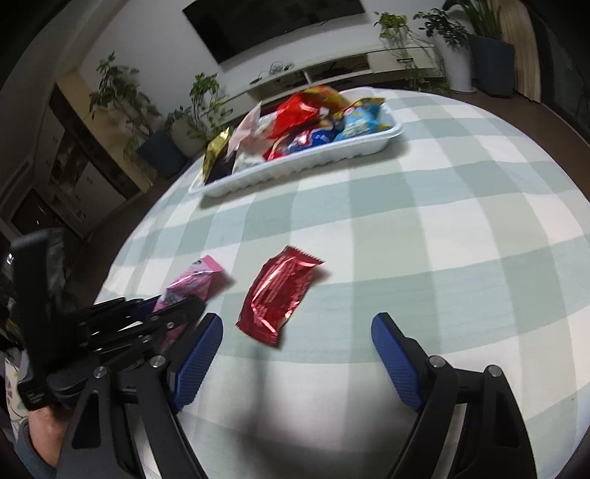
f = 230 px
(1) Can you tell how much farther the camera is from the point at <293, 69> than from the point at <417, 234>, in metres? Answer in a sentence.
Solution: The point at <293, 69> is farther from the camera than the point at <417, 234> by 1.145 m.
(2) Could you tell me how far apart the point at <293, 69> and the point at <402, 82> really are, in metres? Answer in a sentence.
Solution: As the crow flies, the point at <293, 69> to the point at <402, 82> is 0.864 m.
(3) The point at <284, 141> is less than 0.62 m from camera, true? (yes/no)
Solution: Yes.
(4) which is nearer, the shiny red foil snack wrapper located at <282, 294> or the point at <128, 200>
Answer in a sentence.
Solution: In this photo, of the shiny red foil snack wrapper located at <282, 294> and the point at <128, 200>, the one closer to the camera is the shiny red foil snack wrapper located at <282, 294>.
